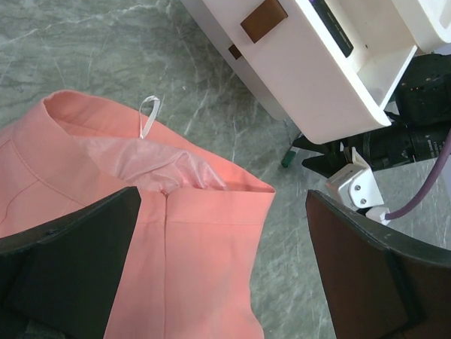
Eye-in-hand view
Question: Would the tool's pointing direction hit within 1.7 cm of the drawer handle at pixel (270, 13)?
A: No
B: Yes
Answer: A

Question: Camera distance of the drawer handle at pixel (270, 13)?
A: 2 cm
B: 5 cm
C: 10 cm
D: 23 cm
Answer: D

